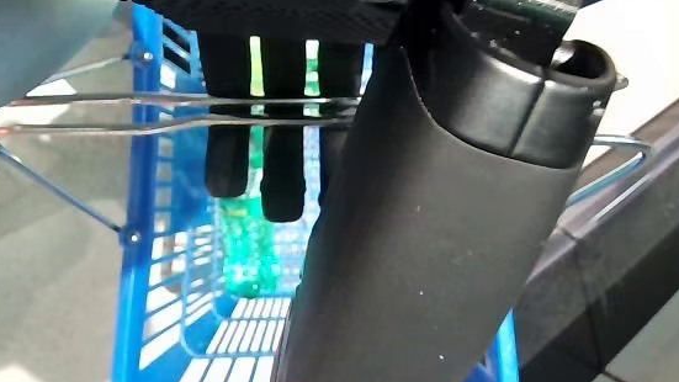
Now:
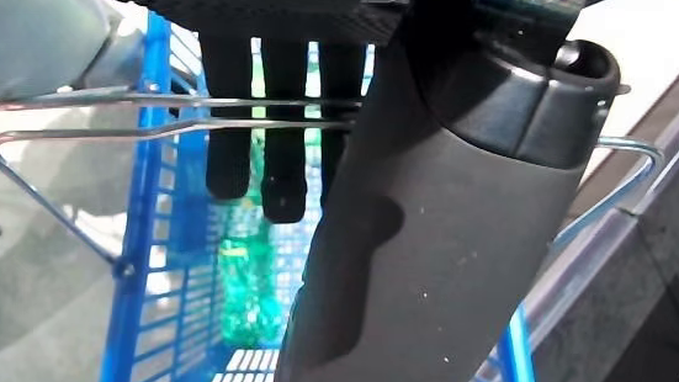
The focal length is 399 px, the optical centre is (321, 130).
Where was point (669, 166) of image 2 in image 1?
[618, 200]
